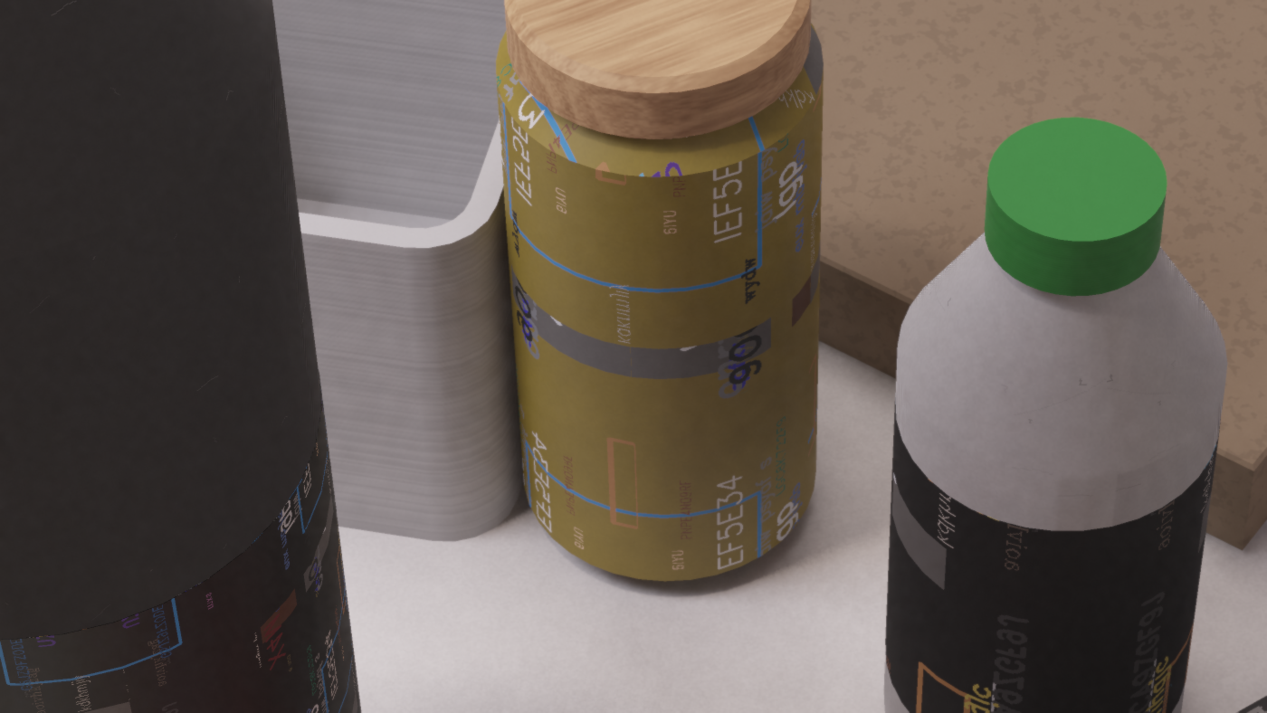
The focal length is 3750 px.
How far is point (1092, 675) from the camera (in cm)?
68.2
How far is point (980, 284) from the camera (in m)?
0.642
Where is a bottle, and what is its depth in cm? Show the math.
Pixel: (1053, 445)
Edges: (894, 411), (1219, 424)
Size in pixels = sqrt((1219 - 894)^2 + (424 - 411)^2) = 325 px
Physical size: about 5.7 cm
Depth = focal length * physical size / size in pixels = 3750 * 5.7 / 325 = 65.8 cm
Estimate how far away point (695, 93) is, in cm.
65.6
